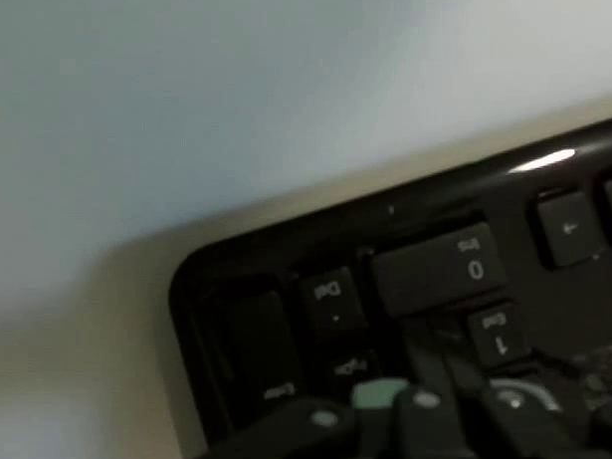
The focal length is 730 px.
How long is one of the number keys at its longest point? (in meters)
0.032
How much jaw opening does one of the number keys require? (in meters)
0.017
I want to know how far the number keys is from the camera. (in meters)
0.184
